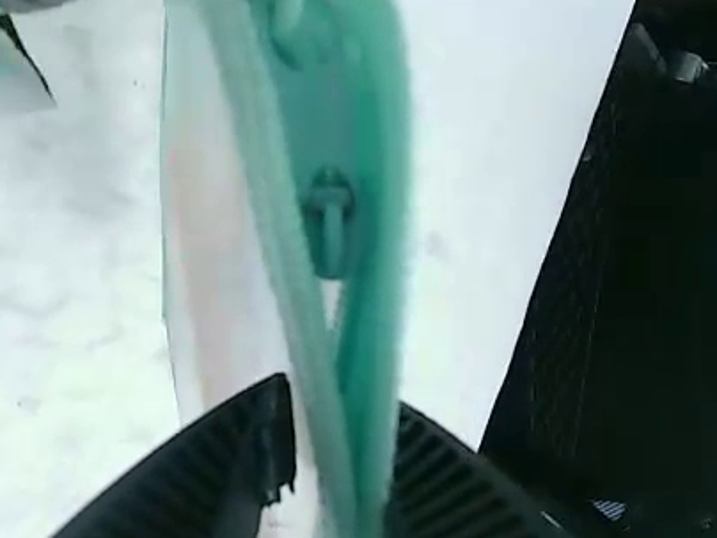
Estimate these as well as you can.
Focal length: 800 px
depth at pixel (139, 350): 14.1 inches.
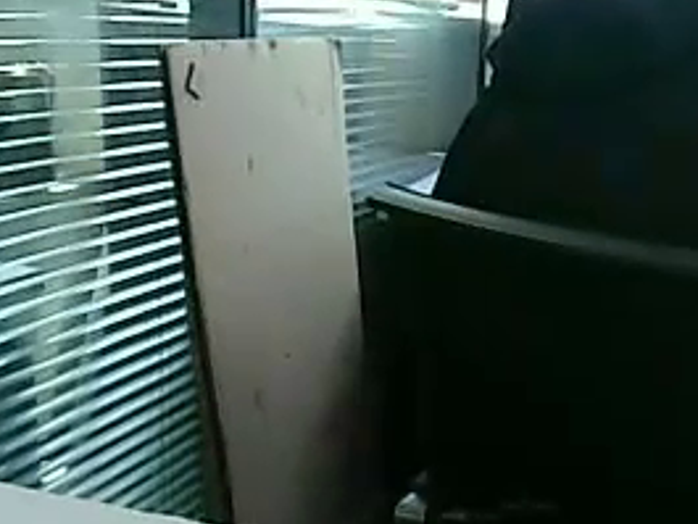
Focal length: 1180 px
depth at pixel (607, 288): 34.2 inches.
